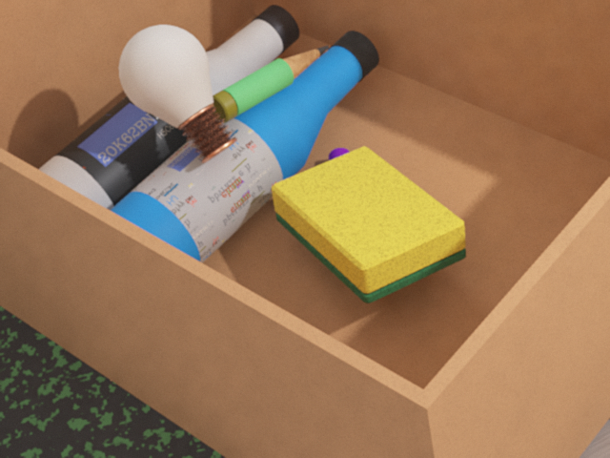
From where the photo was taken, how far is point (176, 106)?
2.415ft

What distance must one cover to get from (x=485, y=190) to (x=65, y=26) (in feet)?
0.923

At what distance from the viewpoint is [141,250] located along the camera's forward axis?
1.900ft

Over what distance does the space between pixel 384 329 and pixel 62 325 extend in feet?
0.602

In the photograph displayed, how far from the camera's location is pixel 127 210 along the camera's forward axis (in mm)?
745

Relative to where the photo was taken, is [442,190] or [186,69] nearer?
[186,69]

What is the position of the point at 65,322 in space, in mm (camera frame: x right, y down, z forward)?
(-135, 53, 729)

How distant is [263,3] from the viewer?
0.933 meters

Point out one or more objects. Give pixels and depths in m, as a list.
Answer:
- bulb [174,85]: 0.729 m
- sponge [369,223]: 0.717 m

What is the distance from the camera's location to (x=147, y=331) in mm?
646

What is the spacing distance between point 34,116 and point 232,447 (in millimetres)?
270

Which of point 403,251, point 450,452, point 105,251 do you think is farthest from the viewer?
point 403,251

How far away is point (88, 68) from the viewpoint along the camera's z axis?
84.0 cm

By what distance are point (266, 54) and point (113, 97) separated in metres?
0.107

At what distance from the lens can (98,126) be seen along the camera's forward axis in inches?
31.51

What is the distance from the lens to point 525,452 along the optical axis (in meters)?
0.595

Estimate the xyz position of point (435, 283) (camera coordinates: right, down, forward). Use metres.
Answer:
(0.075, 0.032, 0.749)

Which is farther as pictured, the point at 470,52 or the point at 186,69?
the point at 470,52
